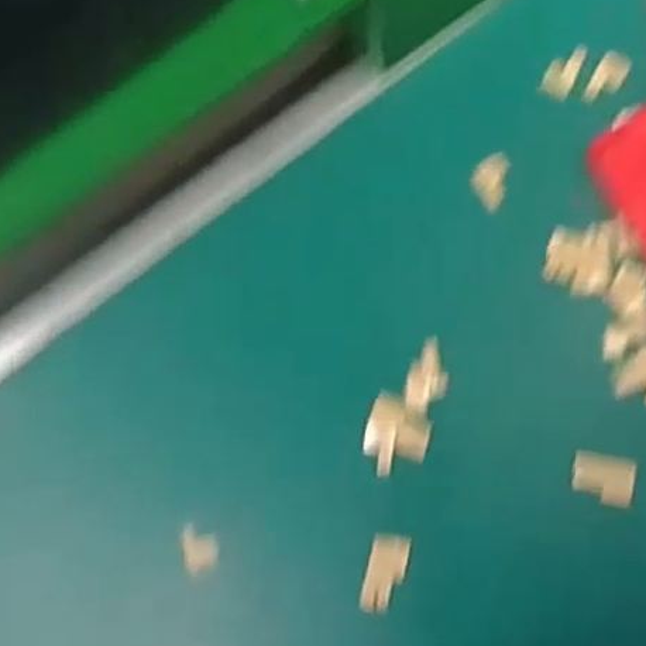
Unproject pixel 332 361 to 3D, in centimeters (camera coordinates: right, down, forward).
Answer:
(0.6, 2.1, 51.1)

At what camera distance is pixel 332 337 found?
1.670 feet

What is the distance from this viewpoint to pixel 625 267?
0.417m

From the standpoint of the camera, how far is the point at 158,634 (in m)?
0.509

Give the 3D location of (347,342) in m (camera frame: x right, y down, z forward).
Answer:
(0.014, 0.010, 0.509)

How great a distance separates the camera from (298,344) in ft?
1.670

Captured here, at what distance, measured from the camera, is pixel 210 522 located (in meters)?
0.513

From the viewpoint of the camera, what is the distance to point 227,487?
1.690 feet

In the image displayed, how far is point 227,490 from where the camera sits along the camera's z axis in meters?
0.515

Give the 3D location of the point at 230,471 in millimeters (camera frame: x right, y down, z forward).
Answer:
(-47, 78, 515)

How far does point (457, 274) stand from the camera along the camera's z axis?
499 millimetres

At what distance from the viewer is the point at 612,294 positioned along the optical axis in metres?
0.417
